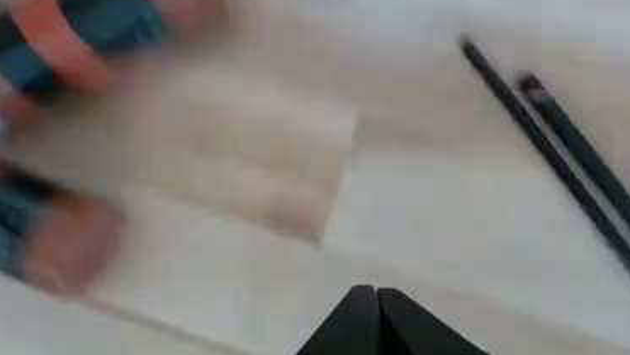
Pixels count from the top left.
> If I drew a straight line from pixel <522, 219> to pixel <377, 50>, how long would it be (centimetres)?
6.8 centimeters
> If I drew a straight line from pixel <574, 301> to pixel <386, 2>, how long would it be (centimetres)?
10.7 centimeters
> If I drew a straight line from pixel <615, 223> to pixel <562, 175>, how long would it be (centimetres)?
2.1 centimeters
